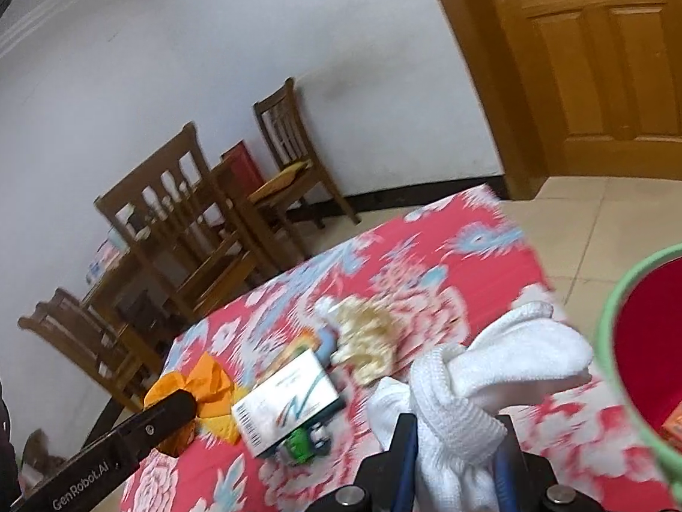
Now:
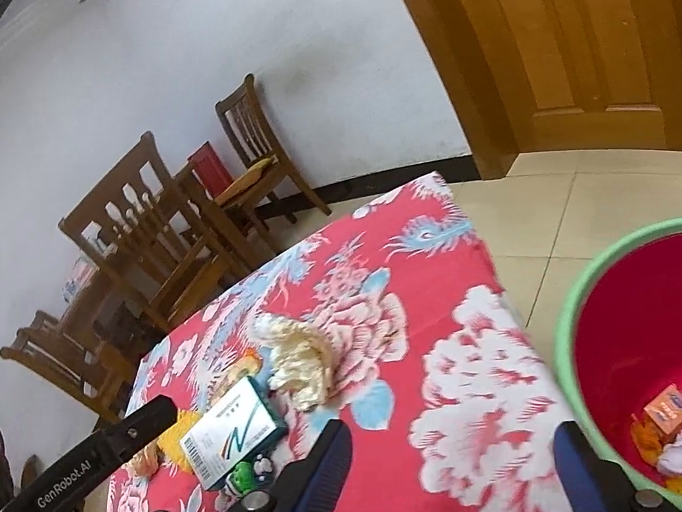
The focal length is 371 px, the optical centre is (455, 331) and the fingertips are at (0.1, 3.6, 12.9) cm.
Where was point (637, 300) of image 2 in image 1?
[664, 312]
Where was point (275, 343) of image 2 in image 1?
[348, 318]
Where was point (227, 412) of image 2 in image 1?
[286, 382]
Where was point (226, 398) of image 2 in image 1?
[285, 370]
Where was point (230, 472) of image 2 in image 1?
[285, 439]
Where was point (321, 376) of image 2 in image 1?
[387, 353]
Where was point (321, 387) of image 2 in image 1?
[387, 363]
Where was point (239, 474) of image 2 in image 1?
[294, 441]
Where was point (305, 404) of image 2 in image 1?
[367, 378]
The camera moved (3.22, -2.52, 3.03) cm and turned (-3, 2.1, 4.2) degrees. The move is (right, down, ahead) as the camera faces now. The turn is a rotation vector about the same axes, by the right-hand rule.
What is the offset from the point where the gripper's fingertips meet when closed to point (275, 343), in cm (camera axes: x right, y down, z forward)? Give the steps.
Same point in image 1: (348, 318)
Lens distortion: too large to triangulate
Estimated depth ≈ 22.5 cm
Right of the camera ≈ -11.9 cm
Down from the camera ≈ 0.8 cm
Offset = (right, down, depth) - fingertips = (-11.9, 0.8, 22.5) - (0.1, 3.6, 12.9) = (-12.0, -2.8, 9.6) cm
Between the fingers? no
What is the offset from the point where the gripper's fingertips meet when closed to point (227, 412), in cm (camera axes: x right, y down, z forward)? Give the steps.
Same point in image 1: (286, 382)
Lens distortion: too large to triangulate
Estimated depth ≈ 23.7 cm
Right of the camera ≈ -17.3 cm
Down from the camera ≈ 6.2 cm
Offset = (right, down, depth) - fingertips = (-17.3, 6.2, 23.7) - (0.1, 3.6, 12.9) = (-17.4, 2.6, 10.8) cm
Between the fingers? no
